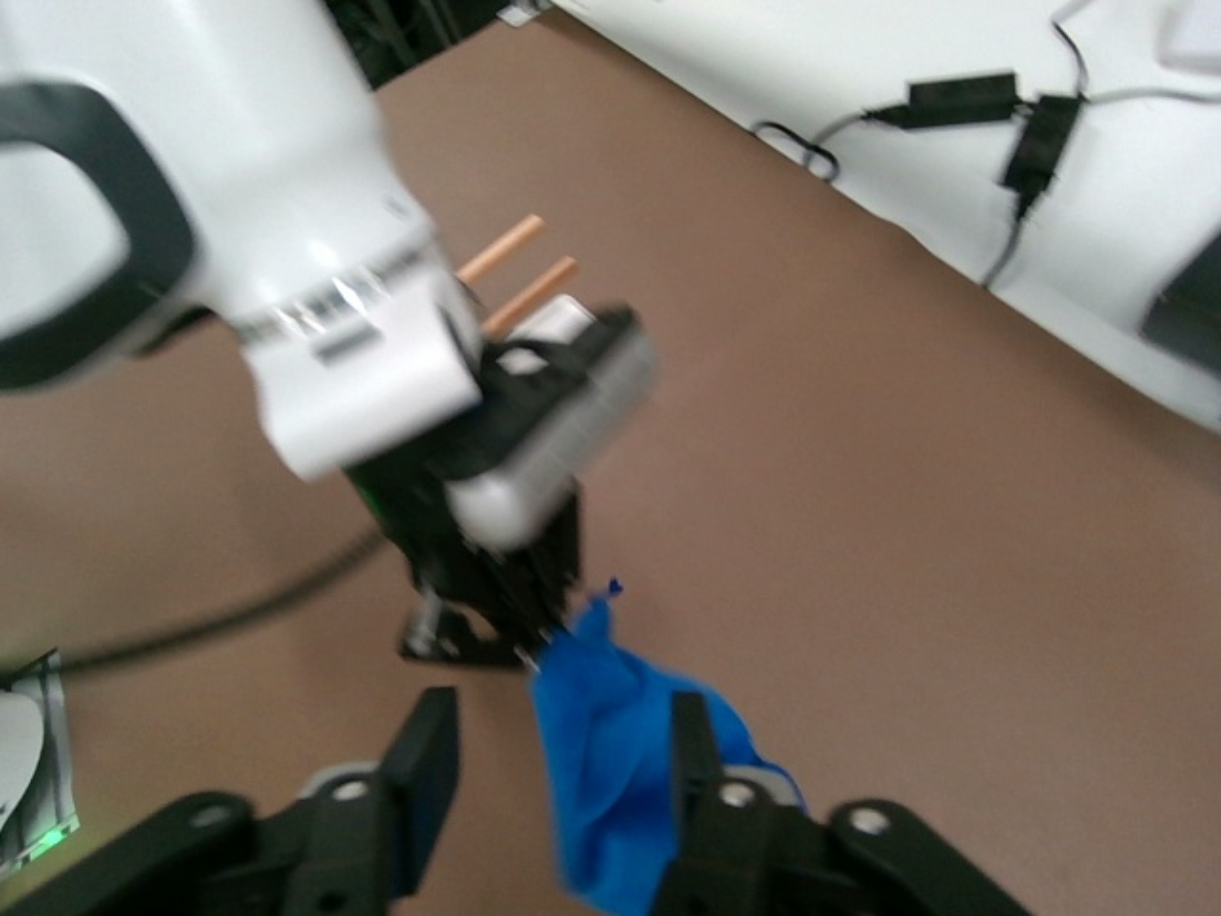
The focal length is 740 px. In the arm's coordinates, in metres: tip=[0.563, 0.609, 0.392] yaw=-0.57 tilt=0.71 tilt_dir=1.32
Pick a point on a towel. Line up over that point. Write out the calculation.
Towel: pixel (613, 762)
Spot straight below the gripper: (755, 847)
Error right in the image ≈ -0.021 m
Error up in the image ≈ 0.013 m
Image right, in the arm's axes = (cos(yaw), sin(yaw)) = (cos(-0.57), sin(-0.57)) = (0.842, -0.540)
Image up, in the arm's axes = (-sin(yaw), cos(yaw)) = (0.540, 0.842)
Move = error right × image right + error up × image up = -0.021 × (0.842, -0.540) + 0.013 × (0.540, 0.842) = (-0.011, 0.022) m
New position = tip + move = (0.563, 0.609) + (-0.011, 0.022) = (0.552, 0.631) m
Distance to move = √((-0.011)² + 0.022²) = 0.025 m
Lined up already (within 0.02 m)? 0.025 ≥ 0.02, so no
